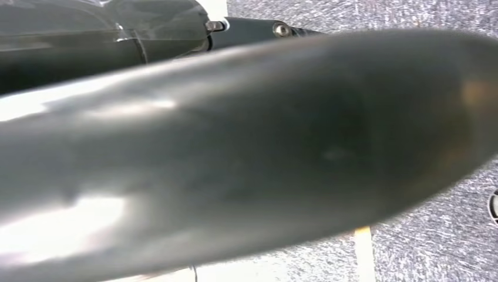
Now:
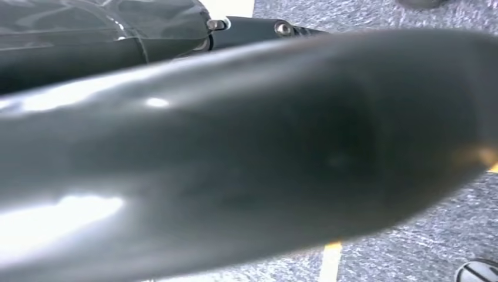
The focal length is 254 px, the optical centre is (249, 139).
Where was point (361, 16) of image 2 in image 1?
out of view
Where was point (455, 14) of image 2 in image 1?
out of view
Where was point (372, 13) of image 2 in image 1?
out of view
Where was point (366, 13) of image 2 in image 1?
out of view
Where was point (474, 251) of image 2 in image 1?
out of view
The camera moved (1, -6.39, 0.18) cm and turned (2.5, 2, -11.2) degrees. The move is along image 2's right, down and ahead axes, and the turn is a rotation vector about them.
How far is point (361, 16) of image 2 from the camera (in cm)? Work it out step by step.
Match in image 1: out of view, so can't triangulate
Depth ≈ 95.5 cm
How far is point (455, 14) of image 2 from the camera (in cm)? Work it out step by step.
Match in image 1: out of view, so can't triangulate
Depth ≈ 82.2 cm
